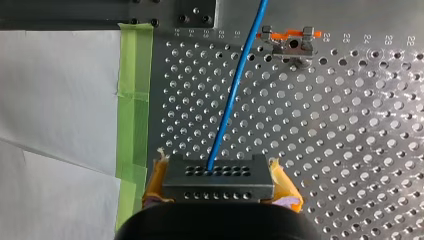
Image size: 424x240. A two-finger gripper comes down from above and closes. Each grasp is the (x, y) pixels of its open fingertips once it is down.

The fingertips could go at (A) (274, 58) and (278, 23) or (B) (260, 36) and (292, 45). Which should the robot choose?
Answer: A

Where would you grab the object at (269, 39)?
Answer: [[291, 63], [296, 17]]

